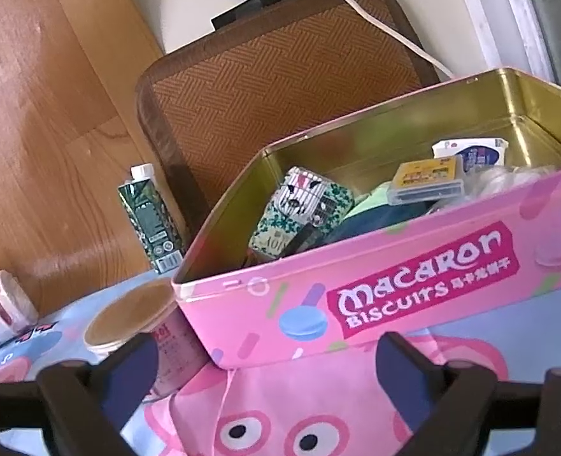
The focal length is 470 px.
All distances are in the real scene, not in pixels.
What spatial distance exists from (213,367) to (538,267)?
218 millimetres

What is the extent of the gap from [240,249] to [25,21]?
422 millimetres

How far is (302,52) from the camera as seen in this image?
554mm

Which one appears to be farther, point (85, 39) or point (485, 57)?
point (485, 57)

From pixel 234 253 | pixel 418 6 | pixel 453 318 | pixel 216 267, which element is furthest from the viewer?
pixel 418 6

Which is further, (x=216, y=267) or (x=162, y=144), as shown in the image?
(x=162, y=144)

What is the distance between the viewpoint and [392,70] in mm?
570

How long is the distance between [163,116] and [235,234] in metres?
0.24

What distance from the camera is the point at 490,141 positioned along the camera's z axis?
1.382 feet

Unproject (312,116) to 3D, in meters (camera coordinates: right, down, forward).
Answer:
(0.041, -0.138, 0.582)

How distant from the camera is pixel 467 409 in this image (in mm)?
76

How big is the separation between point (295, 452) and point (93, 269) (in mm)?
506

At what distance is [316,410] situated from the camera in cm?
24.2

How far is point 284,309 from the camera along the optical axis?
0.903ft

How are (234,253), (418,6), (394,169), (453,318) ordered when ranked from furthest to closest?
(418,6)
(394,169)
(234,253)
(453,318)

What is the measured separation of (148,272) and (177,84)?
24.0cm

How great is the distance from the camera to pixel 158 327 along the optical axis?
29.8 cm

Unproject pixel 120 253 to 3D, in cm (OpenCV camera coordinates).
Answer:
(-22.3, 3.6, 64.0)

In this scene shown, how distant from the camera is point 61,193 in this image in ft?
2.00

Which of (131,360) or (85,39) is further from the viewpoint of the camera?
(85,39)

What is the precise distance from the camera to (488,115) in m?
0.48

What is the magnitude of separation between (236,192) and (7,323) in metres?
0.36

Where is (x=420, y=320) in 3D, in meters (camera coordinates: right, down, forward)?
(0.081, 0.053, 0.262)
